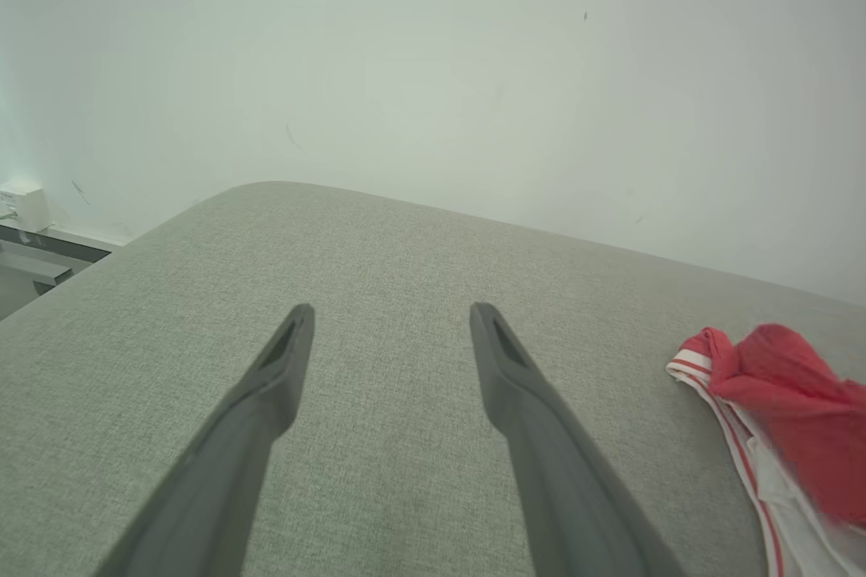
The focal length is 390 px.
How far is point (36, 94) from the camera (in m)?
0.699
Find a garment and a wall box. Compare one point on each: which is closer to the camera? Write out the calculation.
Garment: at (795, 417), depth ≈ 20.0 cm
Wall box: at (18, 203), depth ≈ 78.2 cm
Compare the depths: 20.0 < 78.2
Closer to the camera: garment
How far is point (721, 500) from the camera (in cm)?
19.7
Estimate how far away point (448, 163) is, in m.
0.625
